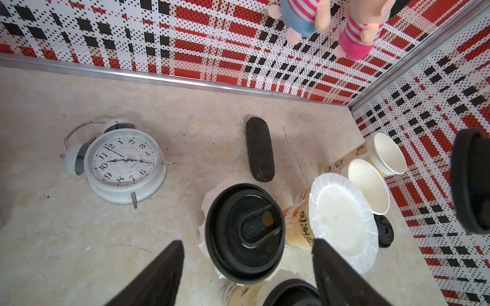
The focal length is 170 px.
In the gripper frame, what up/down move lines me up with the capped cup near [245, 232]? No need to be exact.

Move the gripper 5 cm down.

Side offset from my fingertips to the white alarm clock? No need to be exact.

My estimate is 20 cm to the left.

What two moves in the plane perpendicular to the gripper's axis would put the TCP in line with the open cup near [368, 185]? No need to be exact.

Shift 23 cm to the right and 11 cm down.

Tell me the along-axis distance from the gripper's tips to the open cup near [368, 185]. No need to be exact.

20 cm in the pointing direction.

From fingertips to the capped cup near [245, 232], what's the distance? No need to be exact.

The capped cup near [245, 232] is 7 cm away.

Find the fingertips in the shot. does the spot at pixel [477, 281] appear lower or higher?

The spot at pixel [477, 281] is lower in the shot.

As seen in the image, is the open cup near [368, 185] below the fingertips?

No.

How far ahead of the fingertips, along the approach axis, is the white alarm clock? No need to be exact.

Approximately 18 cm.

